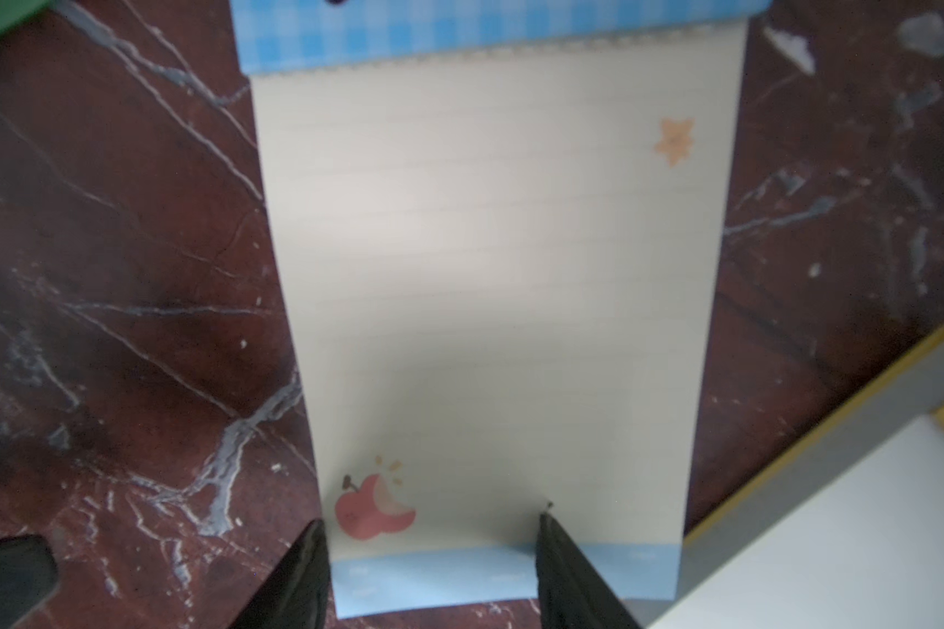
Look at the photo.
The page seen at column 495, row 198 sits 8 cm from the gripper's fingertips.
